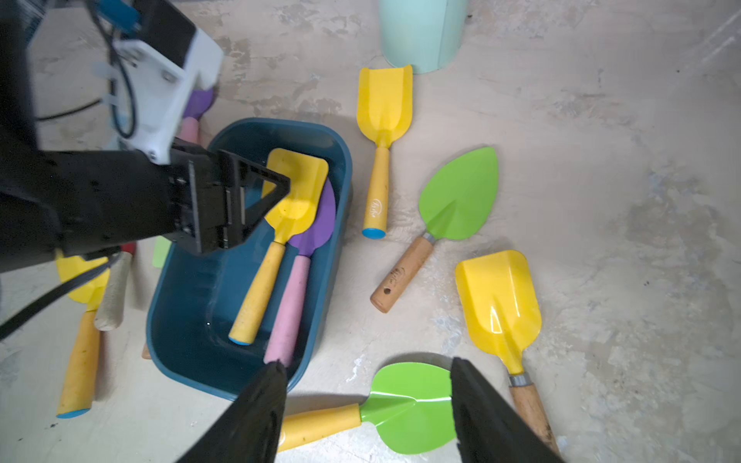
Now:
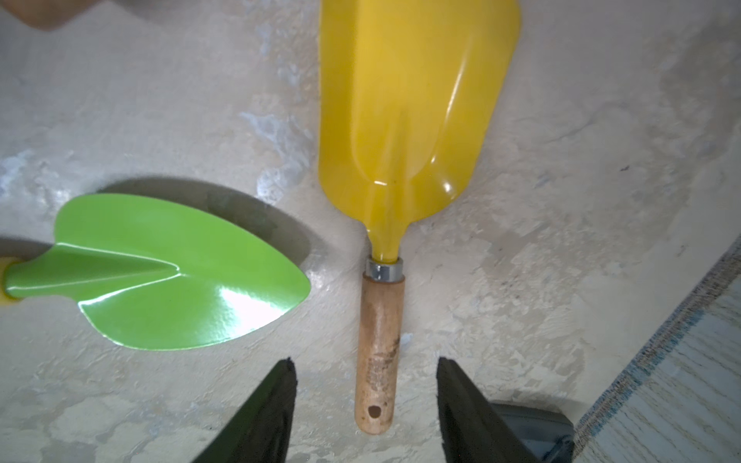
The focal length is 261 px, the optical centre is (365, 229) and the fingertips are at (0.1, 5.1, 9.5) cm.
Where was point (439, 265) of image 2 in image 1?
[556, 375]
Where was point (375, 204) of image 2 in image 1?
[499, 343]
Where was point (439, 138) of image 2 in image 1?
[516, 304]
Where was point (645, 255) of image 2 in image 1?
[733, 335]
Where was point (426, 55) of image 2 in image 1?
[494, 276]
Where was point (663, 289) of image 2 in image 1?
out of view
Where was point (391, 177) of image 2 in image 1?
[502, 328]
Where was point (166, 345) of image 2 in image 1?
[416, 451]
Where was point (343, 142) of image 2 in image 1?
[474, 319]
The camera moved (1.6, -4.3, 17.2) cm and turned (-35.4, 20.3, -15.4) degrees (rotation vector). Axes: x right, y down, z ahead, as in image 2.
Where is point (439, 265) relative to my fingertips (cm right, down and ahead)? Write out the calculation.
Match in image 1: (556, 375)
Lens distortion: small, but non-square pixels can throw off triangulation
Estimated depth ≈ 15.2 cm
Right of the camera = (x - centre x) · depth / focal length = (439 - 365) · 15.2 / 261 = 4.3 cm
Down from the camera = (y - centre y) · depth / focal length = (265 - 229) · 15.2 / 261 = 2.1 cm
From the fingertips = (right, down, depth) - fingertips = (4.3, 2.1, 15.2) - (0.1, 5.1, 9.5) = (4.2, -3.0, 5.7) cm
Would the fingertips close on that exact spot? no
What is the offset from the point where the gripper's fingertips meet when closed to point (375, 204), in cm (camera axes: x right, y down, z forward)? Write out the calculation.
Match in image 1: (499, 343)
Lens distortion: small, but non-square pixels can throw off triangulation
Estimated depth ≈ 12.0 cm
Right of the camera = (x - centre x) · depth / focal length = (375 - 365) · 12.0 / 261 = 0.5 cm
Down from the camera = (y - centre y) · depth / focal length = (204 - 229) · 12.0 / 261 = -1.1 cm
From the fingertips = (right, down, depth) - fingertips = (0.5, -1.1, 12.0) - (0.1, 5.1, 9.5) = (0.4, -6.2, 2.5) cm
Would the fingertips close on that exact spot? no
